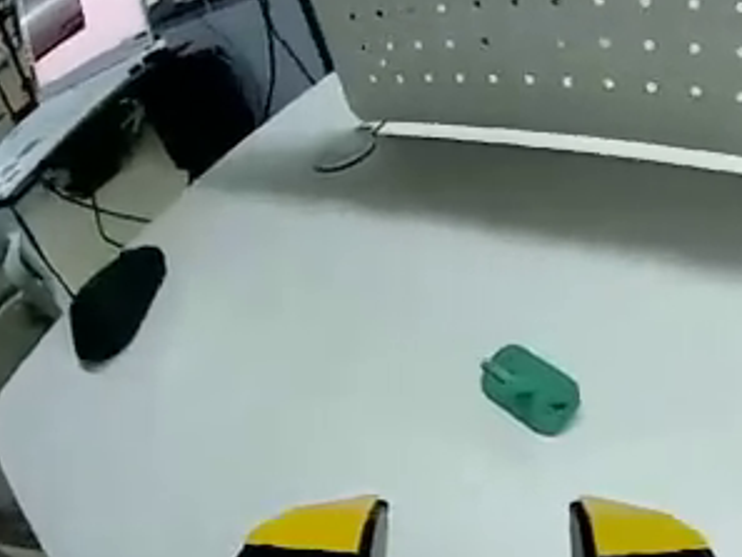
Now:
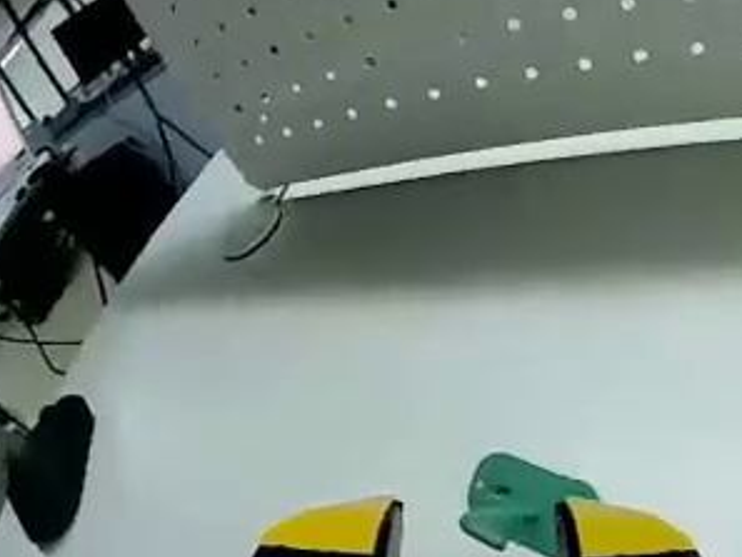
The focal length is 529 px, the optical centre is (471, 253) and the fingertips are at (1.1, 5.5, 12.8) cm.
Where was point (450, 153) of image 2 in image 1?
[530, 131]
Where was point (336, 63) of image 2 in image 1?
[456, 35]
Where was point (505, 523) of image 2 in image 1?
[508, 395]
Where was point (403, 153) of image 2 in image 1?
[492, 121]
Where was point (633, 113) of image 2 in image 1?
[681, 136]
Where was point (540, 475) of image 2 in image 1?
[546, 370]
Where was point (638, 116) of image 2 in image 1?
[684, 139]
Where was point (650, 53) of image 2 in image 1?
[704, 92]
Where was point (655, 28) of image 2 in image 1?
[712, 73]
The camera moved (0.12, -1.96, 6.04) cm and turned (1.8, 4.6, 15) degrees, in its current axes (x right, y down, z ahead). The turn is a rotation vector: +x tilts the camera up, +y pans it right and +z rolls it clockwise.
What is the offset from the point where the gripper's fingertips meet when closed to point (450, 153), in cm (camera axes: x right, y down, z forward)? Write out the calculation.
In image 1: (530, 131)
Lens distortion: too large to triangulate
Estimated depth ≈ 28.5 cm
Right of the camera = (x - centre x) * depth / focal length = (450 - 471) * 28.5 / 529 = -1.1 cm
Down from the camera = (y - centre y) * depth / focal length = (153 - 253) * 28.5 / 529 = -5.4 cm
From the fingertips = (right, down, depth) - fingertips = (-1.1, -5.4, 28.5) - (1.1, 5.5, 12.8) = (-2.2, -10.9, 15.7) cm
Between the fingers? no
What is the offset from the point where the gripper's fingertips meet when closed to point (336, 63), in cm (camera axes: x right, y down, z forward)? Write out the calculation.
In image 1: (456, 35)
Lens distortion: too large to triangulate
Estimated depth ≈ 25.7 cm
Right of the camera ≈ -7.1 cm
Down from the camera ≈ -9.9 cm
From the fingertips = (right, down, depth) - fingertips = (-7.1, -9.9, 25.7) - (1.1, 5.5, 12.8) = (-8.2, -15.4, 12.9) cm
Between the fingers? no
